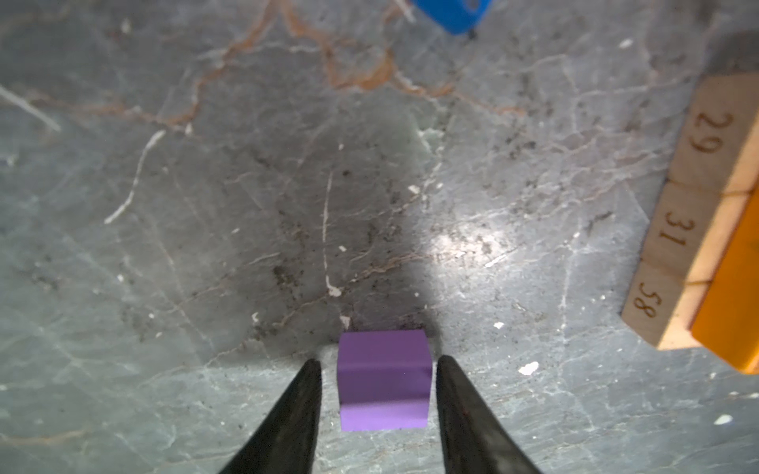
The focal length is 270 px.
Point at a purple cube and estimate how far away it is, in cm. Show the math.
Pixel: (383, 359)
Edges: (337, 382), (431, 379)
Size in the image = sqrt((431 - 337)**2 + (382 - 379)**2) = 94 px
Physical size ~ 2.9 cm
Depth = focal length * physical size / size in the image = 270 * 2.9 / 94 = 8.3 cm
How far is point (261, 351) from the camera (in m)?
0.095
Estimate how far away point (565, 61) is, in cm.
6.5
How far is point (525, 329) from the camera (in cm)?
9.8
